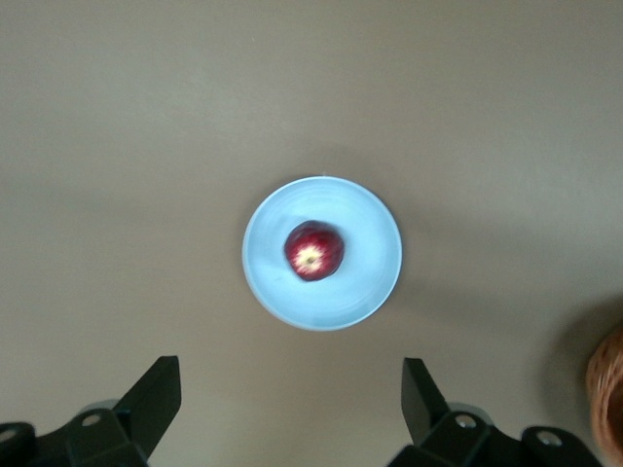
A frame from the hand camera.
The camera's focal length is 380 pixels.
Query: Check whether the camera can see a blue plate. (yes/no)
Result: yes
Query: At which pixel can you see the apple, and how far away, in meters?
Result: (312, 249), 0.42 m
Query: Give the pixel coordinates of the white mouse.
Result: not in the image
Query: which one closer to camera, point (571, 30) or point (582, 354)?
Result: point (571, 30)
